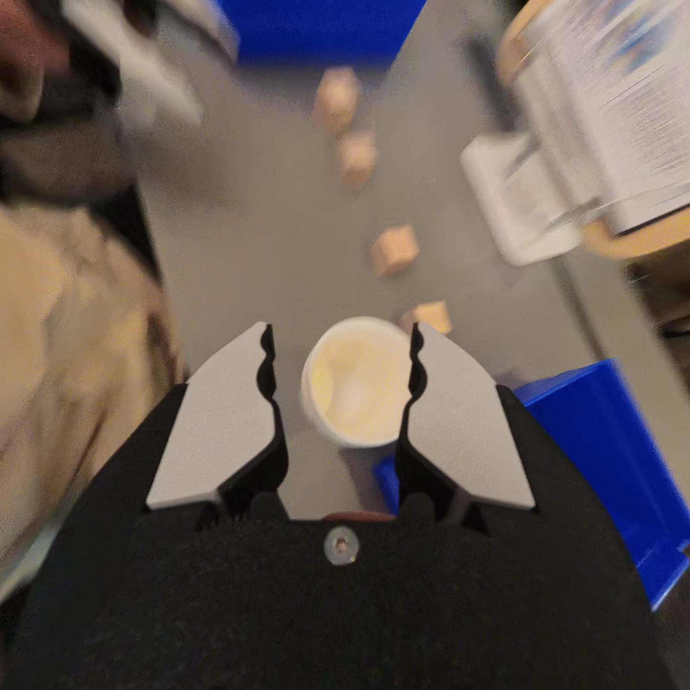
Prompt: quick q: point <381, 257> farther from cam than point <357, 120>? Format: JSON
Response: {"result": false}

Prompt: From where this photo was taken, how far away is point <279, 269>? I need it in cm. Format: JSON
Response: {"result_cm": 34.7}

Prompt: At what distance from the camera does point <94, 177> appear? I need it in cm. Format: JSON
Response: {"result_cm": 51.2}

Prompt: Checking: how far is point <7, 600> from my camera right now? I need it in cm. Format: JSON
Response: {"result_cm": 25.0}

Prompt: Please give distance of point <96, 236> from point <279, 269>. I need it in cm. Format: JSON
Response: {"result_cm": 24.4}

